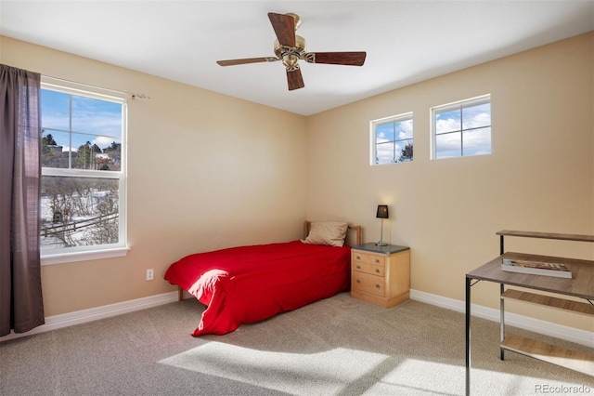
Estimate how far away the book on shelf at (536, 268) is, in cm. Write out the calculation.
Edges: (502, 264), (571, 271)
Actual span ≈ 38.0 cm
Span in the image = √((571 - 502)² + (271 - 264)²) = 69 px
Focal length ≈ 300 px
Distance from the camera = focal length × actual span / span in the image = 300 × 38.0 / 69 = 165.2 cm
